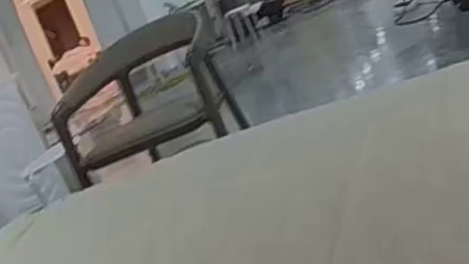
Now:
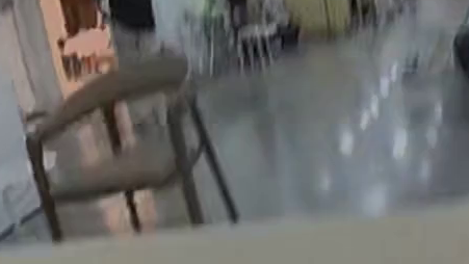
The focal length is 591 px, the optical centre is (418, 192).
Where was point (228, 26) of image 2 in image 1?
[213, 10]
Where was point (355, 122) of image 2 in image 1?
[357, 72]
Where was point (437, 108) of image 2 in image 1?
[434, 40]
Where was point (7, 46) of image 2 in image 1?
out of view
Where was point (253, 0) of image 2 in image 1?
out of view
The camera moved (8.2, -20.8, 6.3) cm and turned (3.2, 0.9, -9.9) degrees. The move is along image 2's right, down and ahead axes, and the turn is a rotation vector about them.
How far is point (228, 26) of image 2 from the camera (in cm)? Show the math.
In image 1: (213, 10)
Lens distortion: too large to triangulate
Estimated depth ~ 727.7 cm
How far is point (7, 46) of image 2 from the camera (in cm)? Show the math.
In image 1: out of view, so can't triangulate
Estimated depth ~ 684.6 cm
